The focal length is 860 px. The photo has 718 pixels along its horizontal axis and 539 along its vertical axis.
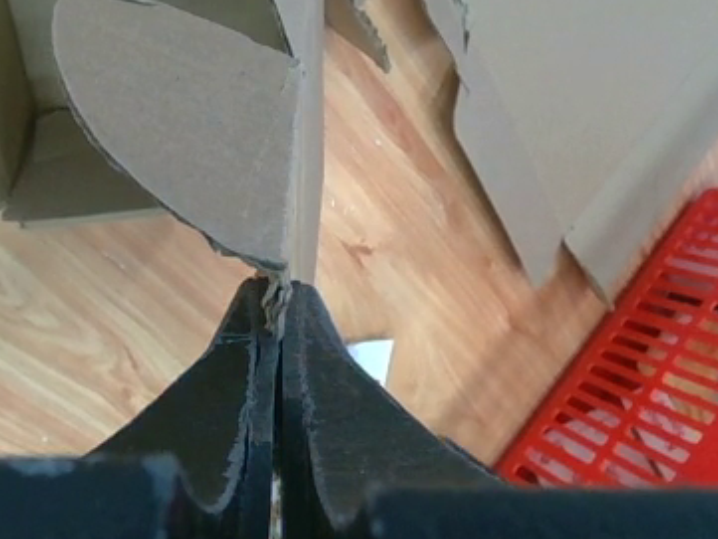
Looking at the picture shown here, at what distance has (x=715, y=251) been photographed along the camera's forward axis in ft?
2.096

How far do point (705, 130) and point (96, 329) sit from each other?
474 millimetres

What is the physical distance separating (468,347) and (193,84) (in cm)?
44.7

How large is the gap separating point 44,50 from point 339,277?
0.205 m

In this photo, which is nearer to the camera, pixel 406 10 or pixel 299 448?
pixel 299 448

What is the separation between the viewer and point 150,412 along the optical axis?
0.298ft

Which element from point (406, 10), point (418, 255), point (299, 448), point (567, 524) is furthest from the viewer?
point (418, 255)

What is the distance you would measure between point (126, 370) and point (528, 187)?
0.898ft

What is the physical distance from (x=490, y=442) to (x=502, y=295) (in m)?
0.112

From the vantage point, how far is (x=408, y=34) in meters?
0.437

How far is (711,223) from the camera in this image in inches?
25.76

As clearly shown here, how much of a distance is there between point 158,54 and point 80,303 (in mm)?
255

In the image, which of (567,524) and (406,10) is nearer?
(567,524)

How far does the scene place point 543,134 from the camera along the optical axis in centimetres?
53.2

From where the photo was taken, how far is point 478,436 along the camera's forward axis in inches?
23.48

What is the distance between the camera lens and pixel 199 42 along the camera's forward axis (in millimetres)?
133

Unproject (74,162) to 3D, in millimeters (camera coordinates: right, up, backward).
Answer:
(-102, 38, -297)

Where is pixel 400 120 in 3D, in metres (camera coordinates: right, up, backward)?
(0.021, 0.079, -0.454)

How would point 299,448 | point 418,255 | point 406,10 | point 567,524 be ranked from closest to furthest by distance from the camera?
point 567,524
point 299,448
point 406,10
point 418,255

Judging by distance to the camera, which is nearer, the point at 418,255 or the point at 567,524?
the point at 567,524

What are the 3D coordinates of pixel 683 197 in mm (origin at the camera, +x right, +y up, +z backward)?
(243, 55, -668)

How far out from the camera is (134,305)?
0.382m

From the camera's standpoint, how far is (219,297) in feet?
1.353
